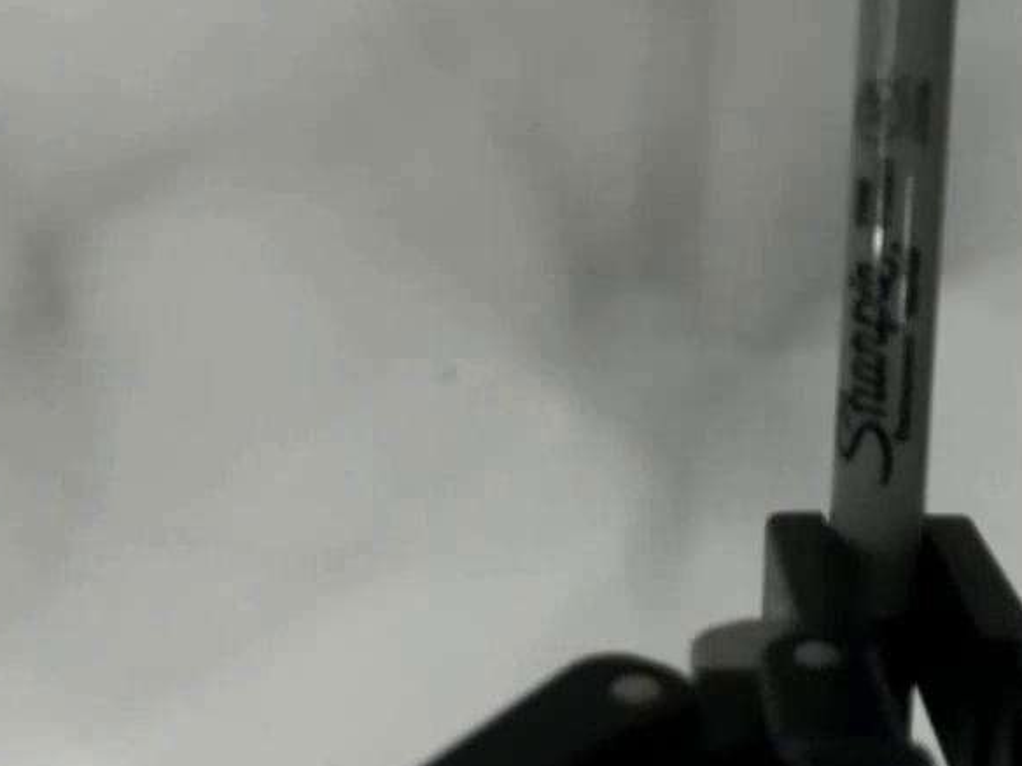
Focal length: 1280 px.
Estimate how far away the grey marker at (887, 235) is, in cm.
15.0
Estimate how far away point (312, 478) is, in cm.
24.8
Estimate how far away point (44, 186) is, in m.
0.23
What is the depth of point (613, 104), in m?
0.22
